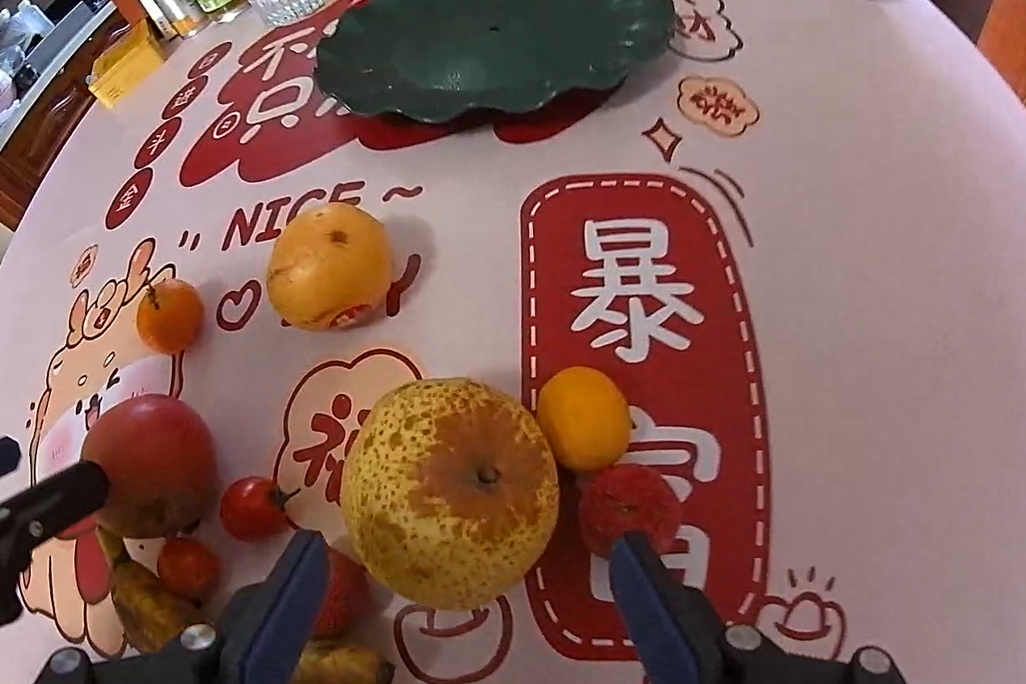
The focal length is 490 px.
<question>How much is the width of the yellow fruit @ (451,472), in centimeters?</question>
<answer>approximately 6.2 cm</answer>
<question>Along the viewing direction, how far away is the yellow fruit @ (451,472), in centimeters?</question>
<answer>approximately 12.8 cm</answer>
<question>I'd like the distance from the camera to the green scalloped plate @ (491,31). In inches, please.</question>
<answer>approximately 10.3 in</answer>
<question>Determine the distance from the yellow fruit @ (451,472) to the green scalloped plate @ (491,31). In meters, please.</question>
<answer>approximately 0.302 m</answer>
